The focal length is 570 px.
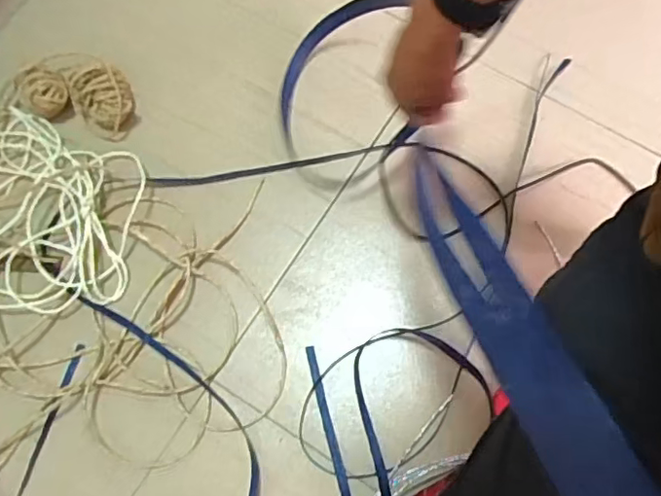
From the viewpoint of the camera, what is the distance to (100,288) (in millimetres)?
792

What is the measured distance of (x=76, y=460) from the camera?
2.387ft

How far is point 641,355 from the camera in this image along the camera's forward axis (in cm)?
30.7

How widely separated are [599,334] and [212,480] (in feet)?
1.80

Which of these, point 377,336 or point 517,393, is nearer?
point 517,393

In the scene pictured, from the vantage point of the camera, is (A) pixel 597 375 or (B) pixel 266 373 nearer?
(A) pixel 597 375

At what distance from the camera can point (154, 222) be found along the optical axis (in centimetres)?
82.0

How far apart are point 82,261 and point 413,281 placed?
45.1cm

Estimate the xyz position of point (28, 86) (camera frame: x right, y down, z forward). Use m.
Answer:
(-0.423, -0.227, 0.826)

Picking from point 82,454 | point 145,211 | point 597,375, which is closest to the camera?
point 597,375

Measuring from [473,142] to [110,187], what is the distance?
1.721ft

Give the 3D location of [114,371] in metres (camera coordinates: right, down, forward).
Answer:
(-0.282, 0.161, 0.752)

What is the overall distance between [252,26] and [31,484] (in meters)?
0.71

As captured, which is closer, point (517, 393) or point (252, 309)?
point (517, 393)

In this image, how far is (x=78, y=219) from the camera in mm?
796

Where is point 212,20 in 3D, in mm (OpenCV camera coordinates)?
(-183, -353, 906)

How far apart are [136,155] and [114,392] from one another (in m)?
0.34

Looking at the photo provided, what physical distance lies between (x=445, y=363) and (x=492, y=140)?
13.05 inches

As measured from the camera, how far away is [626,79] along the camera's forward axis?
857 millimetres

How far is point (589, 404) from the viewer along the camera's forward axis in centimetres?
30.8

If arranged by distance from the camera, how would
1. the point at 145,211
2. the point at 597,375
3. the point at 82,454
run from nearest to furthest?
the point at 597,375
the point at 82,454
the point at 145,211

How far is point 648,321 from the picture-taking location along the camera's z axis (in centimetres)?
31.4

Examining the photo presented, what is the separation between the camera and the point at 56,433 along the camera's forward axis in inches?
29.04
